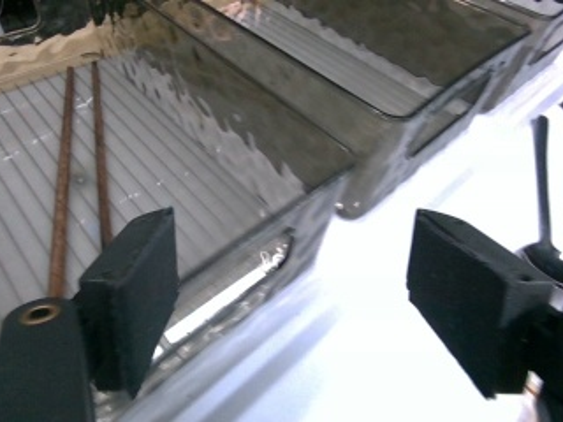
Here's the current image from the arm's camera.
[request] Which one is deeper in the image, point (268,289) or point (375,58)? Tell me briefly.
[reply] That would be point (375,58).
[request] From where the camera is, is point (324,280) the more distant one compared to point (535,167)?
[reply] Nope
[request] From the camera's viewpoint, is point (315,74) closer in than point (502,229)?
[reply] Yep
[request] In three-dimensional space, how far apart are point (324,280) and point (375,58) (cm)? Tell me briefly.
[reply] roughly 22.6 centimetres
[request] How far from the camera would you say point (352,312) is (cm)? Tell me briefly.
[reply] Around 19.4 centimetres.
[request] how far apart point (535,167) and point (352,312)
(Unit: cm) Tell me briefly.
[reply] roughly 18.9 centimetres
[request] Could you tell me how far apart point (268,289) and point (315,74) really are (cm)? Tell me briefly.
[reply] Roughly 10.4 centimetres in a straight line.
